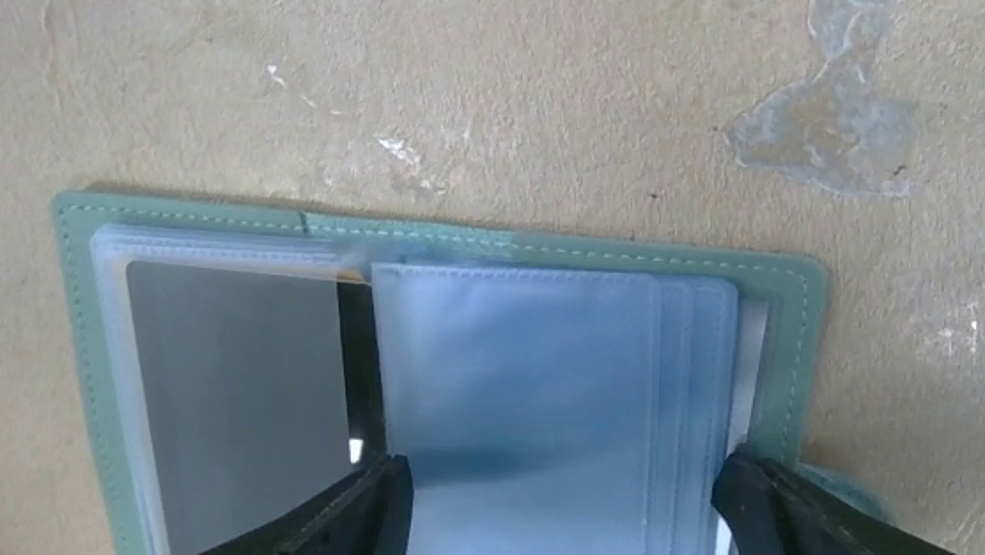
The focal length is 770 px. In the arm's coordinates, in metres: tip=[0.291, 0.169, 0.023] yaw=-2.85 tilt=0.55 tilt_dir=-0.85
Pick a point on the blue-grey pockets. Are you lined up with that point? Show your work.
Blue-grey pockets: pixel (553, 417)
Spot straight below the gripper: (587, 475)
Error right in the picture ≈ -0.007 m
Error up in the picture ≈ 0.012 m
Picture right, in the arm's axes = (cos(yaw), sin(yaw)) = (cos(-2.85), sin(-2.85)) = (-0.958, -0.287)
Picture up, in the arm's axes = (-sin(yaw), cos(yaw)) = (0.287, -0.958)
Move = error right * picture right + error up * picture up = -0.007 * (-0.958, -0.287) + 0.012 * (0.287, -0.958) = (0.010, -0.009) m
Goal = tip + move = (0.291, 0.169) + (0.010, -0.009) = (0.301, 0.160) m
Length of the move = sqrt(0.010^2 + (-0.009)^2) = 0.013 m
Lined up (within 0.02 m)? 0.013 < 0.02, so yes
